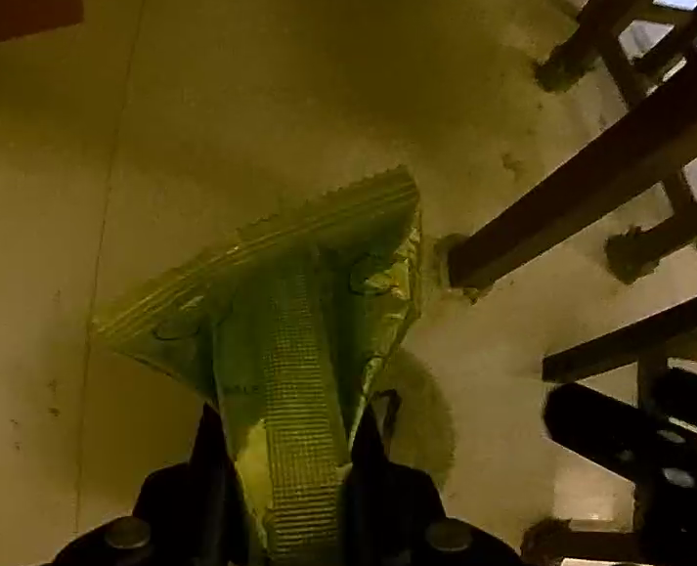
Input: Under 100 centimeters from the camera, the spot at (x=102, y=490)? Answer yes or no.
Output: yes
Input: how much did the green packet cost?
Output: can't tell from a photo
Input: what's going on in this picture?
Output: a black gripper is holding a crinkly green packet above a pale floor, with dark furniture legs off to the right.
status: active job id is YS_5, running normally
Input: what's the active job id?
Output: YS_5
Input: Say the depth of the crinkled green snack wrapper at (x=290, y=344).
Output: 11.2 centimeters
